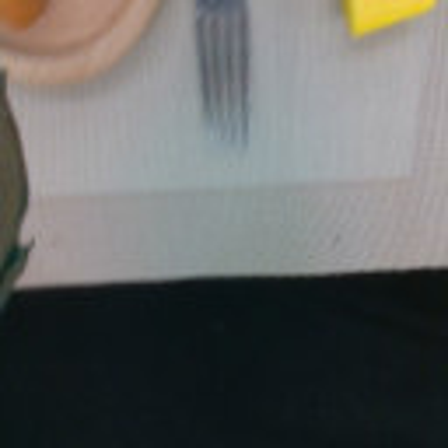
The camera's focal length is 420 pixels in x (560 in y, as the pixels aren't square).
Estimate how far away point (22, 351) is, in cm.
29.6
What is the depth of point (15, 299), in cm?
27.9
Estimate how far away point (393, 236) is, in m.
0.27
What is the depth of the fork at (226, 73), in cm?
22.4
